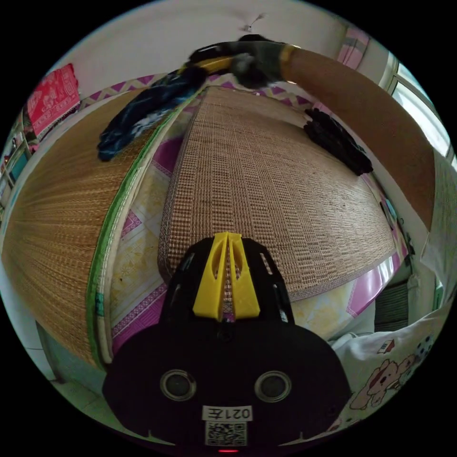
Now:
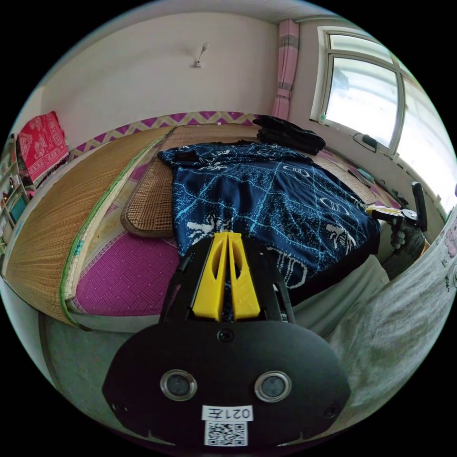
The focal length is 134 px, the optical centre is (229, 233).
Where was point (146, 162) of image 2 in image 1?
[176, 135]
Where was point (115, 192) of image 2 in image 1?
[134, 187]
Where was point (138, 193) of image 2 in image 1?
[175, 209]
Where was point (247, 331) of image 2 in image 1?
on the gripper
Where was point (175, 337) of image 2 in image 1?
on the gripper
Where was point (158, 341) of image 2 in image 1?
on the gripper
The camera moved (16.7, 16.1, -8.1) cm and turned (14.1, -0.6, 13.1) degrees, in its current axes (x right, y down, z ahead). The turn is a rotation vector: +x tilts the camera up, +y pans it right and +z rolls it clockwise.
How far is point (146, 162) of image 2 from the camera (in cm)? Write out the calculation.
Match in image 1: (176, 135)
Lens distortion: too large to triangulate
Depth ≈ 54.8 cm
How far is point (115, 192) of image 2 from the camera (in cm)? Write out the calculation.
Match in image 1: (134, 187)
Lens distortion: too large to triangulate
Depth ≈ 35.6 cm
